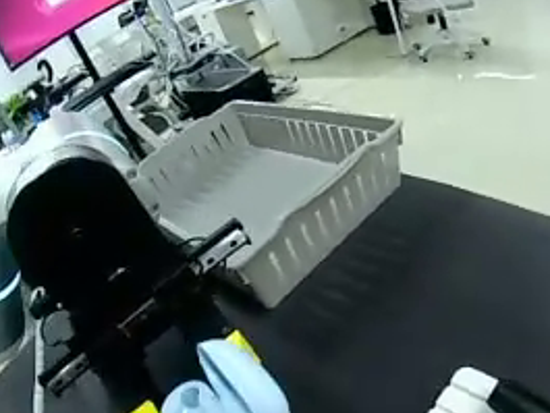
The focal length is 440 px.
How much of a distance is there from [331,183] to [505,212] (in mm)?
175

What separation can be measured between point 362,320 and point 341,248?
0.10m

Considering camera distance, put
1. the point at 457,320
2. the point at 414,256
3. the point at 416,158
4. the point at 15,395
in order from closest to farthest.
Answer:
the point at 457,320 < the point at 414,256 < the point at 15,395 < the point at 416,158

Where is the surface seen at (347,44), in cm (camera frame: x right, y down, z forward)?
(62.6, -153.7, 388.4)

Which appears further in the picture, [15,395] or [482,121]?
[482,121]

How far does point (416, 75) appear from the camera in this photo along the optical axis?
274.1 centimetres

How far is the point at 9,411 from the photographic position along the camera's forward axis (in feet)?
1.44

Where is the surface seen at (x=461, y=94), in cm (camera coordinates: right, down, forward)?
(104.2, -69.0, 233.0)

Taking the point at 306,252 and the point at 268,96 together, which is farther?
the point at 268,96

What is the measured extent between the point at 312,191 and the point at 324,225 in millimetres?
47

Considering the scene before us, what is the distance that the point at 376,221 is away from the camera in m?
0.45

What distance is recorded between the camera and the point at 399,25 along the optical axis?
11.266 ft

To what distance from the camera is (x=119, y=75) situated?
5.215ft

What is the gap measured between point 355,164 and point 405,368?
19.1cm

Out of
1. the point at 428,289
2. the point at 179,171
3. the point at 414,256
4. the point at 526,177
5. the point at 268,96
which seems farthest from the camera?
the point at 268,96

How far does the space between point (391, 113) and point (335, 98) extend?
55.2 centimetres

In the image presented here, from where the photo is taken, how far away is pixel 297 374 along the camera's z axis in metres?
0.33

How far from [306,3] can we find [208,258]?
12.625 feet

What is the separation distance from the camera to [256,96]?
2085mm

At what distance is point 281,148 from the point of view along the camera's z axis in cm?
65.7

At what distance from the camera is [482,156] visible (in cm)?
179.5

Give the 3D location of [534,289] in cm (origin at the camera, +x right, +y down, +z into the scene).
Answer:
(20.9, 6.0, 30.6)

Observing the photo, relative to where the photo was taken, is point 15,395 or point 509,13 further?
point 509,13
